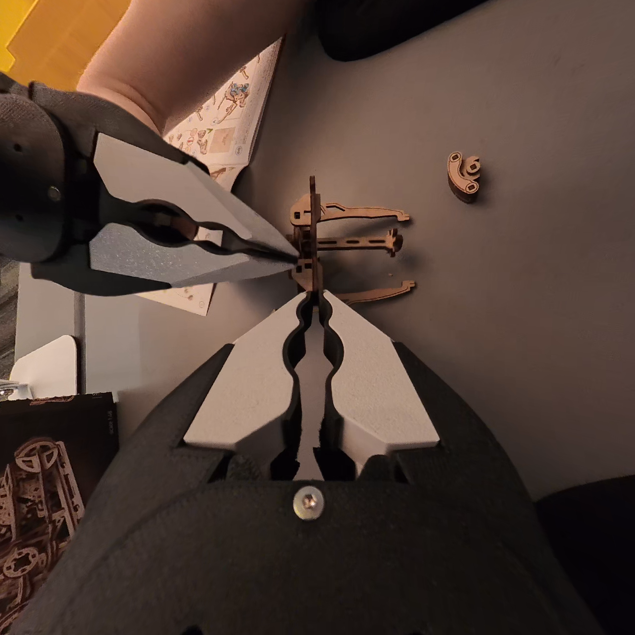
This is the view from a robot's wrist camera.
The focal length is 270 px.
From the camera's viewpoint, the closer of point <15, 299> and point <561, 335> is point <561, 335>.
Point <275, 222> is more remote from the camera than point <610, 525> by 0.117 m.
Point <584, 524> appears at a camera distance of 0.121 m.
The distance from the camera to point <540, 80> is 0.165 m.
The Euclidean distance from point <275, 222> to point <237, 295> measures 0.073 m.
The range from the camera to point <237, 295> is 0.239 m.
